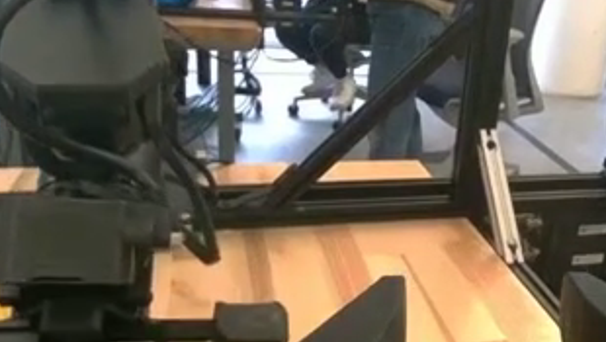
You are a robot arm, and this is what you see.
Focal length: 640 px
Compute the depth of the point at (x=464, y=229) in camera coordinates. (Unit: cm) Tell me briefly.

69.4cm or so.

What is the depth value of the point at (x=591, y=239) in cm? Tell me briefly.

74.6cm, roughly.

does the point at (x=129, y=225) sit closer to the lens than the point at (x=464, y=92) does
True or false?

True.

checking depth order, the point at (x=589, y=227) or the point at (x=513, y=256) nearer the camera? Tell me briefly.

The point at (x=513, y=256), by the look of it.

